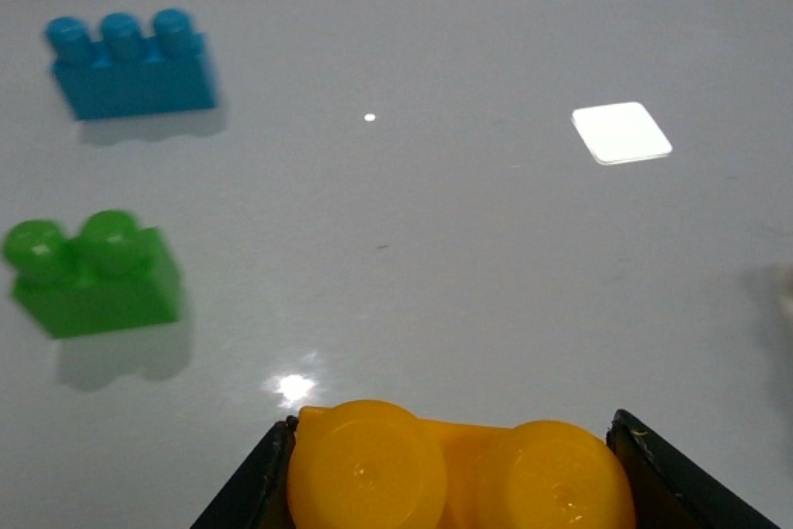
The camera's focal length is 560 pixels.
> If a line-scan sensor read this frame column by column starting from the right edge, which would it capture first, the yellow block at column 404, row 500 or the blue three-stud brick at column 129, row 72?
the yellow block
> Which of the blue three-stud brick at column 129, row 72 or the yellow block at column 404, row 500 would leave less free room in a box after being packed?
the blue three-stud brick
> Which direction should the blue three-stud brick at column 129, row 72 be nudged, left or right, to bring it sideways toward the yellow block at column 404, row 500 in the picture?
right
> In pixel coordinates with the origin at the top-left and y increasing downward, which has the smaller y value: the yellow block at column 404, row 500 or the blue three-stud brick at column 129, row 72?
the blue three-stud brick
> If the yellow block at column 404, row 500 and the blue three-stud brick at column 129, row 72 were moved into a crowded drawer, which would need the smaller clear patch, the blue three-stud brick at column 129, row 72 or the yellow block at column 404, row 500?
the yellow block
